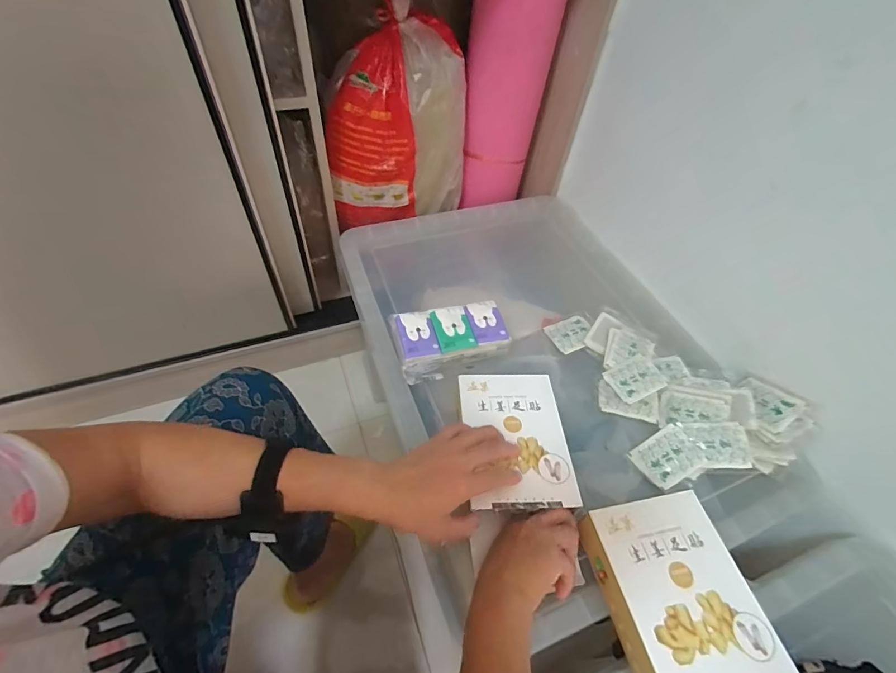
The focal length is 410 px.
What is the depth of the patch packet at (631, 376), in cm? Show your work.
Endpoints: (613, 390), (657, 368)
True size ≈ 7.2 cm
Size in the image = √((657 - 613)² + (390 - 368)²) = 49 px
Depth = focal length × true size / size in the image = 410 × 7.2 / 49 = 60.2 cm
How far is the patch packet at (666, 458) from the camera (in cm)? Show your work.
Endpoints: (658, 430), (694, 479)
True size ≈ 7.8 cm
Size in the image = √((694 - 658)² + (479 - 430)²) = 61 px
Depth = focal length × true size / size in the image = 410 × 7.8 / 61 = 52.4 cm
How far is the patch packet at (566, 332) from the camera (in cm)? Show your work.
Endpoints: (550, 340), (590, 324)
True size ≈ 7.0 cm
Size in the image = √((590 - 550)² + (340 - 324)²) = 43 px
Depth = focal length × true size / size in the image = 410 × 7.0 / 43 = 66.7 cm
